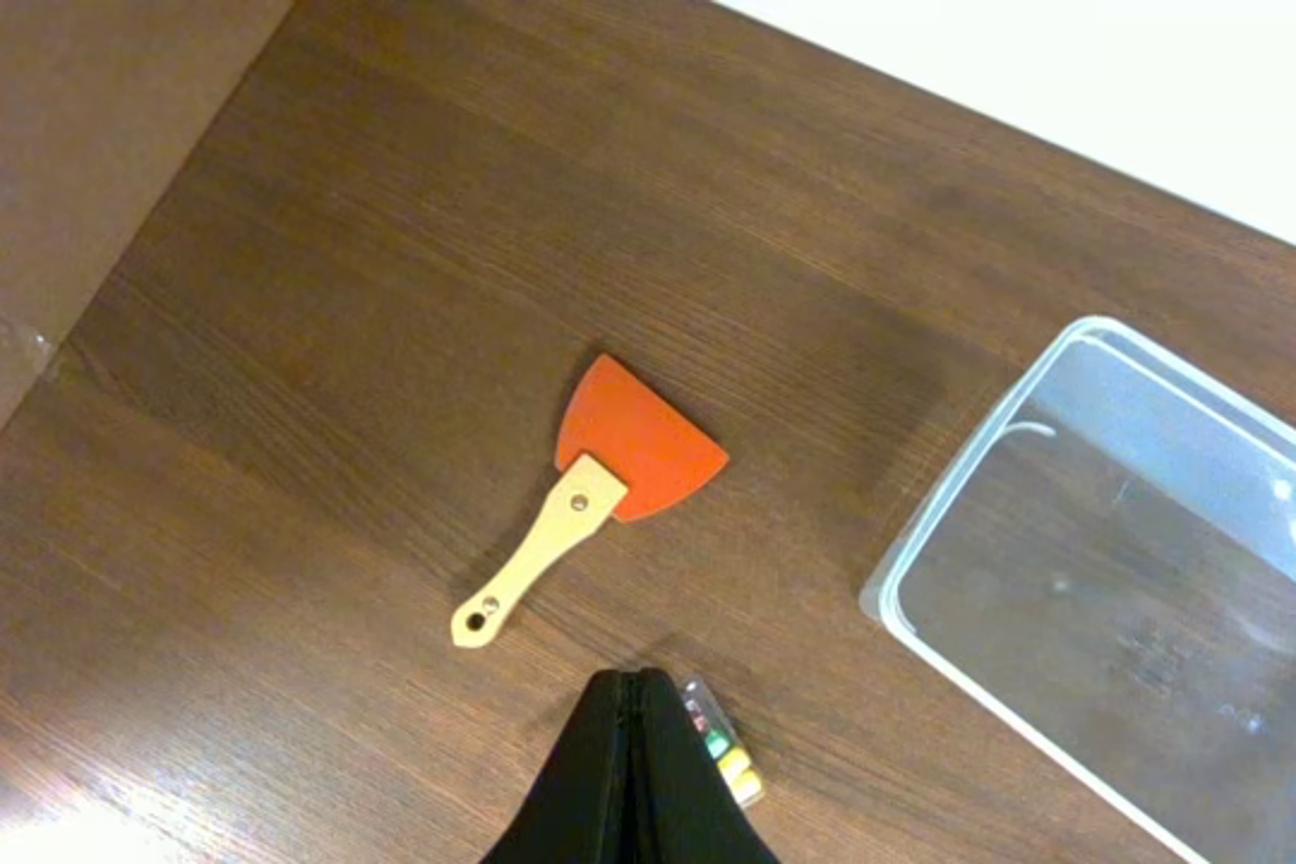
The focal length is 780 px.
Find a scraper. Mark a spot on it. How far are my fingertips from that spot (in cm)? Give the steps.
Where the fingertips would meet: at (630, 710), depth ~ 9.5 cm
Scraper: at (639, 457), depth ~ 45.8 cm
Forward = object depth - fingertip depth = 45.8 - 9.5 = 36.3 cm
Right of the fingertips ~ 0.2 cm
Down from the fingertips ~ -2.0 cm
Distance = sqrt(forward**2 + right**2 + down**2) = sqrt(36.3**2 + 0.2**2 + (-2.0)**2) = 36.4 cm
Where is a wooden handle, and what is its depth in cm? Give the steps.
Pixel: (584, 495)
Opposite edges: (466, 647), (606, 470)
Size in pixels = sqrt((606 - 466)**2 + (647 - 470)**2) = 226 px
True size ~ 12.7 cm
Distance = focal length * true size / size in pixels = 780 * 12.7 / 226 = 43.8 cm
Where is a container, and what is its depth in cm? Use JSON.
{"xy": [1141, 577], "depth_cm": 44.0}
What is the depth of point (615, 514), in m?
0.453
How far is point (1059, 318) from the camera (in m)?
0.475
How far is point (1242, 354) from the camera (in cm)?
46.4
